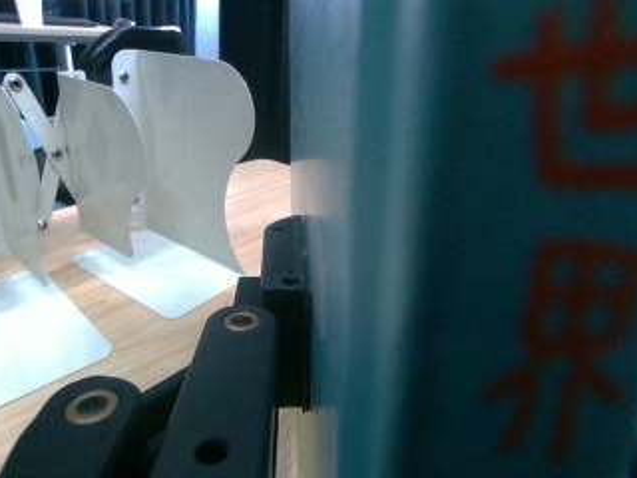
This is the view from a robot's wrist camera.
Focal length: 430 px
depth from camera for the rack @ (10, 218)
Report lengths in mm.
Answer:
Roughly 305 mm.
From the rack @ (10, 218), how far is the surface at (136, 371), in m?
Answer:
~0.16 m
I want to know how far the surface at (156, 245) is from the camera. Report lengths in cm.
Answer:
About 40 cm.
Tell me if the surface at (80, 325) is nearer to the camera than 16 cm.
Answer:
Nope
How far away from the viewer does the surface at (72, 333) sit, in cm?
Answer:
Maybe 28 cm.
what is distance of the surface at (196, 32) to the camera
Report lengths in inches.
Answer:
89 in, roughly.
